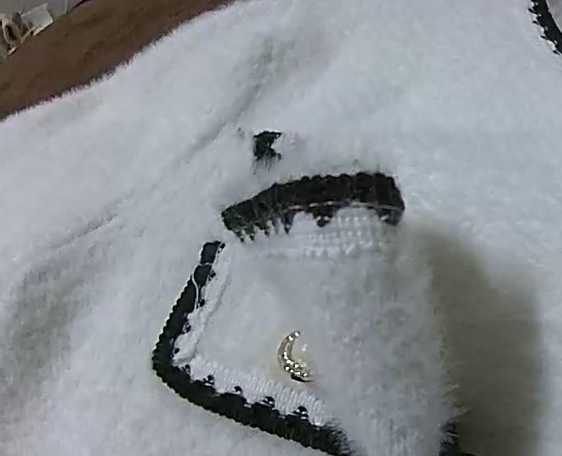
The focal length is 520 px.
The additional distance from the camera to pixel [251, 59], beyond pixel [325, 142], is 52 mm.
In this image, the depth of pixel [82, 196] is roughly 225 mm.
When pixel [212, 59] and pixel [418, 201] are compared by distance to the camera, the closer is pixel [418, 201].
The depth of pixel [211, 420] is 132 mm.
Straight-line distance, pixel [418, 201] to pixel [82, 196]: 153 mm.
